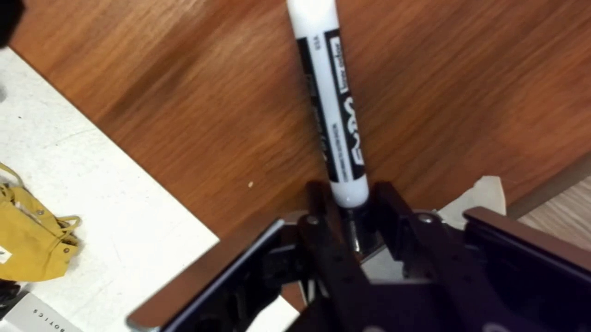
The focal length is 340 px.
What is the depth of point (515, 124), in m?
0.16
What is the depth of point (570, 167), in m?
0.16
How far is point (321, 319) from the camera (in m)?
0.08
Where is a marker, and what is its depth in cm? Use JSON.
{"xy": [339, 118], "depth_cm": 13.9}
